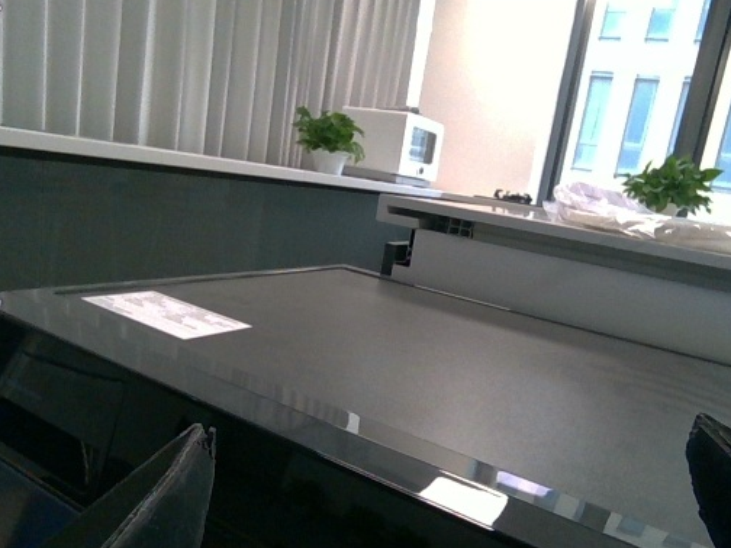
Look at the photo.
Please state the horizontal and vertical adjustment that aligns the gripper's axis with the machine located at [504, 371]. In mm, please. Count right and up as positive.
89, -229

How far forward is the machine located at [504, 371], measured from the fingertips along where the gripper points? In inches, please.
12.8

